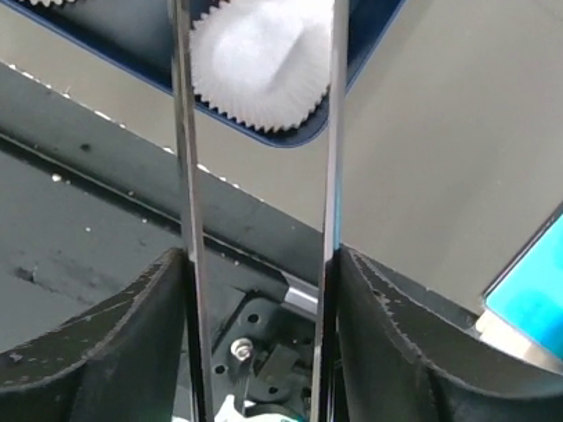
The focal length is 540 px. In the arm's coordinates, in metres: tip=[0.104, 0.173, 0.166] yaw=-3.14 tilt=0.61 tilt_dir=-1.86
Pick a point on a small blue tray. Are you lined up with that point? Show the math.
Small blue tray: at (119, 22)
Where the gripper would land if it went straight down: (207, 139)
Gap right in the picture ≈ -0.043 m
Gap up in the picture ≈ 0.061 m
Picture right, in the arm's axes = (cos(yaw), sin(yaw)) = (cos(-3.14), sin(-3.14)) = (-1.000, -0.002)
Picture up, in the arm's axes = (-sin(yaw), cos(yaw)) = (0.002, -1.000)
Move = gap right × picture right + gap up × picture up = -0.043 × (-1.000, -0.002) + 0.061 × (0.002, -1.000) = (0.043, -0.061) m
Goal = tip + move = (0.104, 0.173) + (0.043, -0.061) = (0.147, 0.112) m
Length of the move = √(0.043² + (-0.061)²) = 0.075 m
Lined up (within 0.02 m)? 0.075 ≥ 0.02, so no
